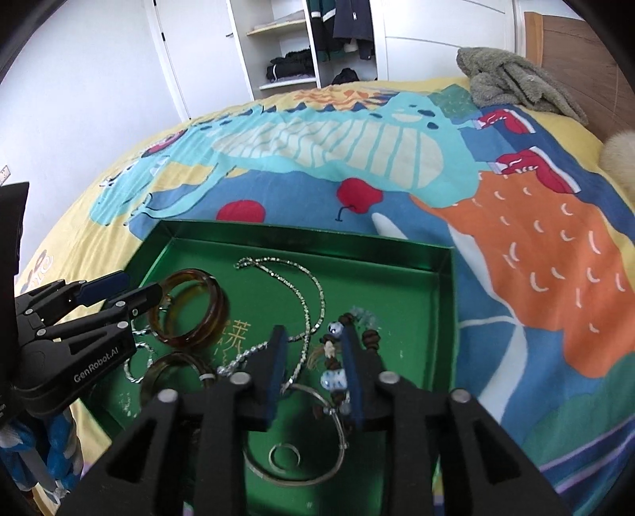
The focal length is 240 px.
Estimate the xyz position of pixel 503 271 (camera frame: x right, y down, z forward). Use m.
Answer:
(0.152, 0.003, 0.152)

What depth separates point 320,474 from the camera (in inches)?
4.24

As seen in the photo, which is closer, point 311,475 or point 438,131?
point 311,475

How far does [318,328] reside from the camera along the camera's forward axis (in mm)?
171

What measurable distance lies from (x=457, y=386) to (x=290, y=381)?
10.7 centimetres

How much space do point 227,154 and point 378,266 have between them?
0.345 meters

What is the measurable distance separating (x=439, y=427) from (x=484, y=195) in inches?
10.10

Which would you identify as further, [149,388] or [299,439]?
[149,388]

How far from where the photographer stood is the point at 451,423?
0.181 ft

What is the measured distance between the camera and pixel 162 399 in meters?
0.060

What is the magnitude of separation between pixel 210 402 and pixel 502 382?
0.157 m

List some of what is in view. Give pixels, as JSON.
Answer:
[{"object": "silver chain", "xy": [306, 294]}]

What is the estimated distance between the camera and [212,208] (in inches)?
10.89

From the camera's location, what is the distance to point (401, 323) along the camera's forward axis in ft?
0.536

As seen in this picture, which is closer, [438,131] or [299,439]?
[299,439]

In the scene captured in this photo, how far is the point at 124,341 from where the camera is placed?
94 millimetres

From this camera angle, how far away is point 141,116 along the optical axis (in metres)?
1.394

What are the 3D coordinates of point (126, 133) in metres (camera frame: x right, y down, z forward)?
(-1.539, -1.093, 1.322)
